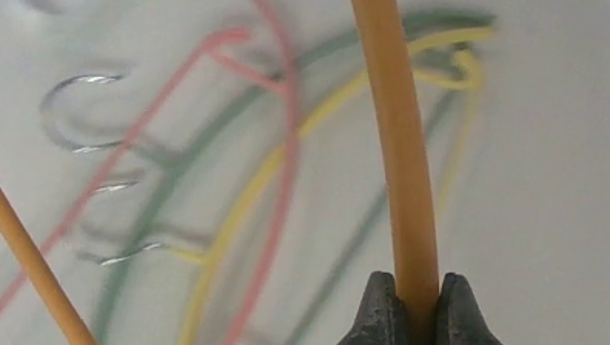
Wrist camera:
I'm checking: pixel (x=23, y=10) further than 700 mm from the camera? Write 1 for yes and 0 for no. 0
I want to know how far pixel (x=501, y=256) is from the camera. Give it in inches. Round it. Depth: 16 in.
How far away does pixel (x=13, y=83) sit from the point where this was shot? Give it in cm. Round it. About 44 cm.
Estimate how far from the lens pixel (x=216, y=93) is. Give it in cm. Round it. I'd estimate 44 cm.
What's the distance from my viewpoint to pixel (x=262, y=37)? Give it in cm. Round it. 45 cm or so.
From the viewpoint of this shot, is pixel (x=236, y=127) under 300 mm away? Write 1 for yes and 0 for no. 0
